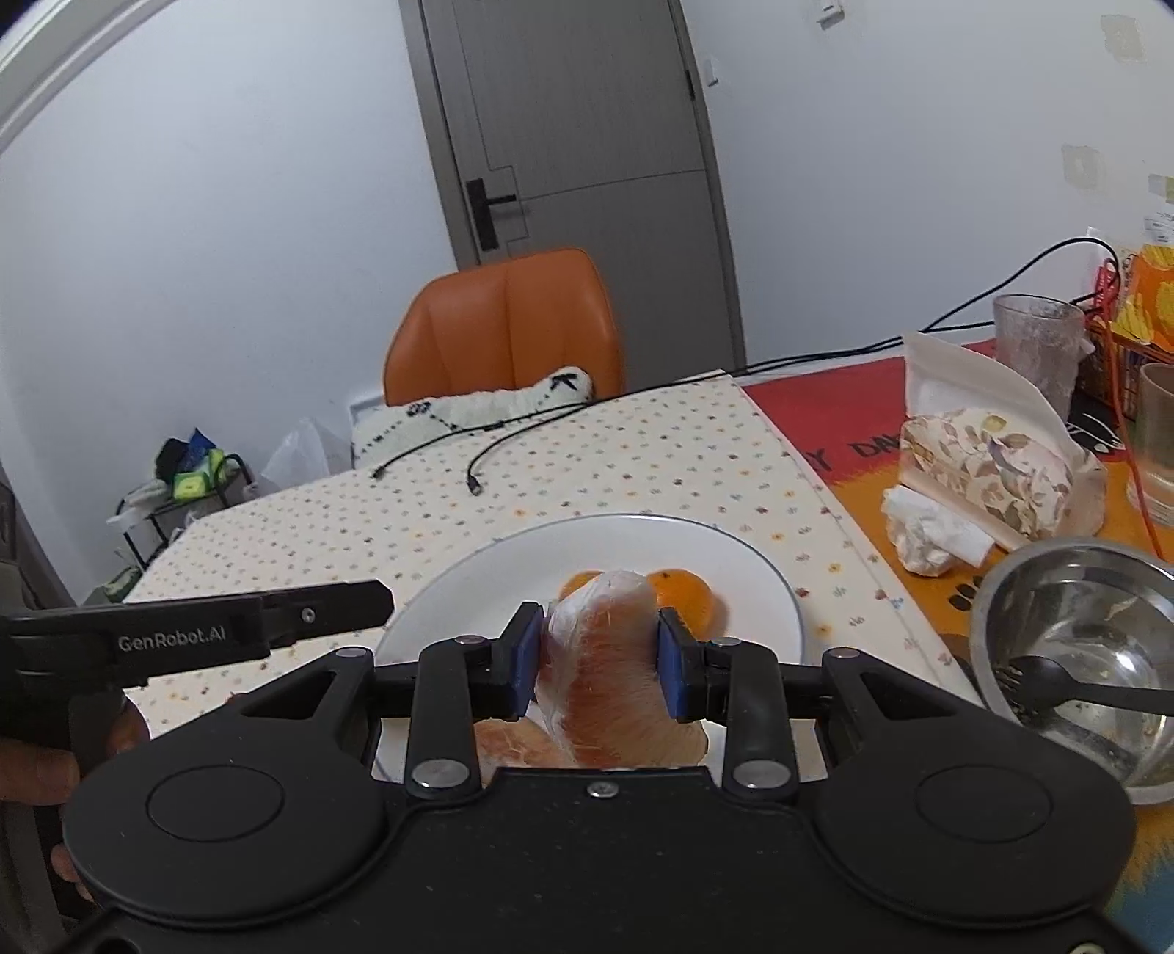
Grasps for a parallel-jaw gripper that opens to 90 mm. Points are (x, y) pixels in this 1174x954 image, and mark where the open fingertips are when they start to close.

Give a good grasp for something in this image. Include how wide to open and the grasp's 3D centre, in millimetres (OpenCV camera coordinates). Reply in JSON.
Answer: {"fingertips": [[870, 530], [995, 577]], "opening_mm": 85, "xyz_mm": [187, 39, 271]}

